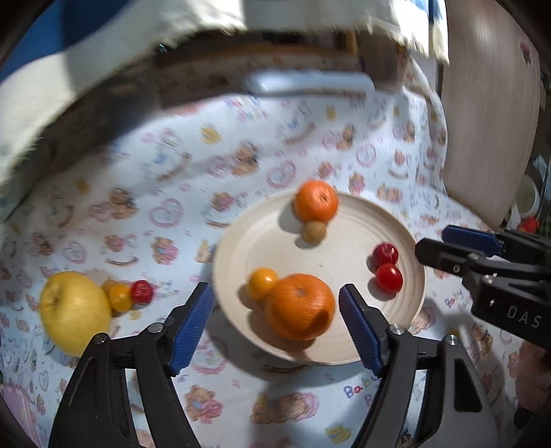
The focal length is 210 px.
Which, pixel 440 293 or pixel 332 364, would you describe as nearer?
pixel 332 364

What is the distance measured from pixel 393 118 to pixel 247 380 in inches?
14.01

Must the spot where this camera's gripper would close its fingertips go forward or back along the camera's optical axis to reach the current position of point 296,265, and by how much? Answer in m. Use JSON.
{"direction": "forward", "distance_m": 0.067}

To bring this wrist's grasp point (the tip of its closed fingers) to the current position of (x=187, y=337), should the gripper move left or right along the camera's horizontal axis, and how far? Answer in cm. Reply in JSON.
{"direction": "left", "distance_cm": 3.6}

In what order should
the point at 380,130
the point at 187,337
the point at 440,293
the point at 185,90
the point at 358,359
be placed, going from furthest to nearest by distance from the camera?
the point at 380,130
the point at 185,90
the point at 440,293
the point at 358,359
the point at 187,337

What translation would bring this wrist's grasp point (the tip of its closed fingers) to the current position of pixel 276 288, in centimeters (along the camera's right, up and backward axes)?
(0.2, -0.6, -1.2)

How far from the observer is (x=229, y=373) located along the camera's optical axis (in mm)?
134

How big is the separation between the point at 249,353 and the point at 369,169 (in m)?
0.273

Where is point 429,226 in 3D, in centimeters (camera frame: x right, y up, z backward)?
(23.2, 0.5, -25.5)

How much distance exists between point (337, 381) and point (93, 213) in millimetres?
261

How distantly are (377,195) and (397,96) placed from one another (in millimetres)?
160

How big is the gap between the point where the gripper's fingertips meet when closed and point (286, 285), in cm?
1.4

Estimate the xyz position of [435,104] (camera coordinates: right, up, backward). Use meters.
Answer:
(0.278, 0.217, -0.237)

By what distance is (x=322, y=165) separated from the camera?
24.7cm

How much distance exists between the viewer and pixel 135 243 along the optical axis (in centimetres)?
19.4

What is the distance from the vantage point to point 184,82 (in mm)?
210

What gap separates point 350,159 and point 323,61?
18.8 cm

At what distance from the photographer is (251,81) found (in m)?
0.166

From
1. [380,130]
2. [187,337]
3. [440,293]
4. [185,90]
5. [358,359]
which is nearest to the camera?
[187,337]

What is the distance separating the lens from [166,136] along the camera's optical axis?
15.1 centimetres

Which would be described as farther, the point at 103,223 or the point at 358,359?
the point at 103,223

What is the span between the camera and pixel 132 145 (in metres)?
0.140

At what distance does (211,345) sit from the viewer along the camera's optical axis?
0.497ft

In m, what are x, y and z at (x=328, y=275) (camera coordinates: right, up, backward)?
(0.050, -0.041, -0.187)

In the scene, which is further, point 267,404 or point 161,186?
point 161,186

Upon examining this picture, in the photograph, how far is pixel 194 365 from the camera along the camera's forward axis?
0.137 m

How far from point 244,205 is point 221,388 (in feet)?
0.602
